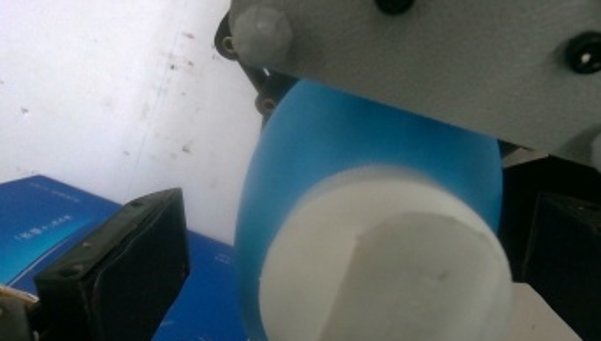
What's the z-distance of the spot at [199, 252] from the camera, in inches? Leave out the unit. Answer: 13.6
Tell me if the spot at [540, 340] is farther away than the spot at [225, 266]. Answer: Yep
Estimate depth: the spot at [222, 78]. Give it in inches. Leave out the unit. Answer: 13.9
What's the camera's distance to the spot at [132, 58], in inches? Leave out the unit. Answer: 13.9
Depth of the spot at [32, 116] from the viewer, in inches? Leave out the unit. Answer: 14.6
Say the depth of the spot at [36, 0]. Give it in inches. Leave out the unit. Answer: 13.7
Between the spot at [222, 78] and the spot at [32, 116], how far is it, in inches? Leave out the unit. Answer: 7.4
